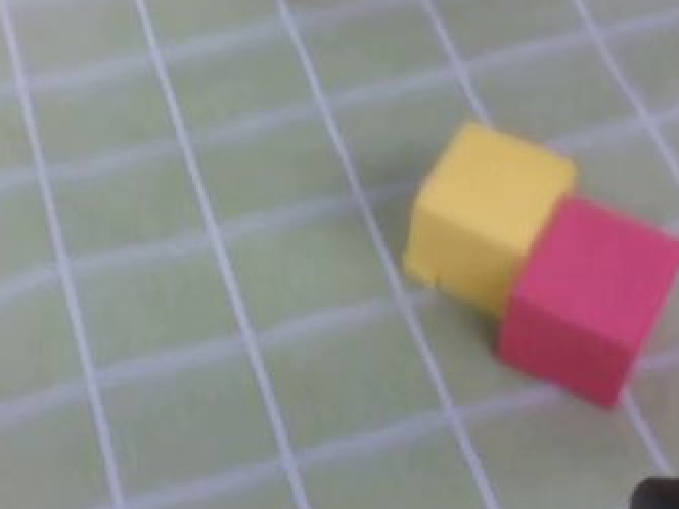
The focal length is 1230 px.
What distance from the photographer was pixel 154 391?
36.1 centimetres

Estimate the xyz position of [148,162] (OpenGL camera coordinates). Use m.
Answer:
(-0.064, 0.031, -0.408)

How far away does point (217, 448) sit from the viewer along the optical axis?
0.351 metres

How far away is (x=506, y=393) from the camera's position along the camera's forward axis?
362mm

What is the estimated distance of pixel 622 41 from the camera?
17.26 inches

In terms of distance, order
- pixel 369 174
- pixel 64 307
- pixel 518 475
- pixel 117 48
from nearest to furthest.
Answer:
pixel 518 475
pixel 64 307
pixel 369 174
pixel 117 48

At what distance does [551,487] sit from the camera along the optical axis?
34.5 centimetres

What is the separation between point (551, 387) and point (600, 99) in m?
0.112

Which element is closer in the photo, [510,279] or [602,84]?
[510,279]

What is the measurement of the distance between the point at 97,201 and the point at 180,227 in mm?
30

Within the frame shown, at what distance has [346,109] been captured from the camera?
0.422 m

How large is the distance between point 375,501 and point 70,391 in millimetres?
95

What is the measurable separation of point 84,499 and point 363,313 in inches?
3.92

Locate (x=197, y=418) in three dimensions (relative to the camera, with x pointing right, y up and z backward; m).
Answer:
(-0.041, -0.048, -0.356)

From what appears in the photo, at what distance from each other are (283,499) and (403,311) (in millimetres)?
70

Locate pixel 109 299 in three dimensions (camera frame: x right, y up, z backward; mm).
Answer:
(-71, -14, -378)

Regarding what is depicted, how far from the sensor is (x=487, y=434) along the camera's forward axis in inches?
13.95

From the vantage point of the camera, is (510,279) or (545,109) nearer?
(510,279)

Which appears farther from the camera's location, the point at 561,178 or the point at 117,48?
the point at 117,48

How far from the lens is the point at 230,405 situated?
358mm

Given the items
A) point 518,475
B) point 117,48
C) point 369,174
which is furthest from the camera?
point 117,48

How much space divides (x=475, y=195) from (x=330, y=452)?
0.084m

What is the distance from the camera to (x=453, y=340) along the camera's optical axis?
1.218 feet
